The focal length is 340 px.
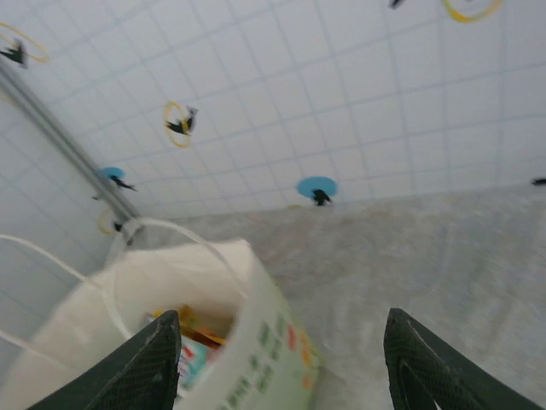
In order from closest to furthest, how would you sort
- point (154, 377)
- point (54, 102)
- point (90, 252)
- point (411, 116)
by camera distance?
point (154, 377) → point (411, 116) → point (54, 102) → point (90, 252)

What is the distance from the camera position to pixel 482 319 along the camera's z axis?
409 mm

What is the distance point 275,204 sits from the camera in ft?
2.529

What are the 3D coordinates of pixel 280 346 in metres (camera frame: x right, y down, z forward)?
(0.004, 0.125, 0.295)

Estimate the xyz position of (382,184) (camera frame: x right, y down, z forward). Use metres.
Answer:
(0.204, -0.041, 0.639)

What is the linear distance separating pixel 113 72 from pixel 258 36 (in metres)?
0.314

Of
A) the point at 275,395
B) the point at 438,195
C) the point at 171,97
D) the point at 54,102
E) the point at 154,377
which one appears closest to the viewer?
the point at 154,377

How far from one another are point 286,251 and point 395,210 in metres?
0.214

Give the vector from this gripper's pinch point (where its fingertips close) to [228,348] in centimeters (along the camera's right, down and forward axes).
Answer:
(-3.4, 6.0, 12.7)

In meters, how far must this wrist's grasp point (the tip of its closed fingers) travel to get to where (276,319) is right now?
0.208

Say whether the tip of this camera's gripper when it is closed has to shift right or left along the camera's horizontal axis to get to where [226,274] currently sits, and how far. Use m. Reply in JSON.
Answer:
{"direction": "left", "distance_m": 0.050}

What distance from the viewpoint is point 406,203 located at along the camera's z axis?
60.2cm

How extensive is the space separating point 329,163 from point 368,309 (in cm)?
28.5

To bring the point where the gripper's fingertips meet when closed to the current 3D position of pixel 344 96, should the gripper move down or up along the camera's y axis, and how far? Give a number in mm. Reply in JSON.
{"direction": "up", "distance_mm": 212}

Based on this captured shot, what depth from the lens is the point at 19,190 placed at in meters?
0.731

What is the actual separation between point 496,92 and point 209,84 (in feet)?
1.497

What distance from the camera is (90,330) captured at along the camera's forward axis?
13.27 inches

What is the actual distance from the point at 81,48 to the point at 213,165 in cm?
33.1

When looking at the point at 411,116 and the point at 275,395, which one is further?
the point at 411,116

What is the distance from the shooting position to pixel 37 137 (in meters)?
0.770

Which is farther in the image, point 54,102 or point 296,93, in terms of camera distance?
point 54,102

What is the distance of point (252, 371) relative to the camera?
0.252m

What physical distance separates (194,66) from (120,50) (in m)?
0.147

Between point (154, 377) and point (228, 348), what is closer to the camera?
point (154, 377)

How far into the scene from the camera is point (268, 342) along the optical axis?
273mm

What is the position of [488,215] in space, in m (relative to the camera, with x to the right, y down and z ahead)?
(0.330, 0.016, 0.514)

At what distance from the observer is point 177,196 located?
2.808 feet
